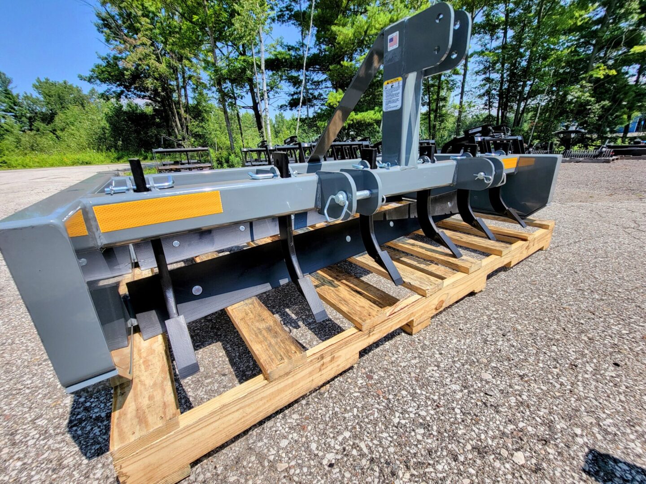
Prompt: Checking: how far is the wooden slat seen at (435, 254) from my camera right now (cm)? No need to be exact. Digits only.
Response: 152

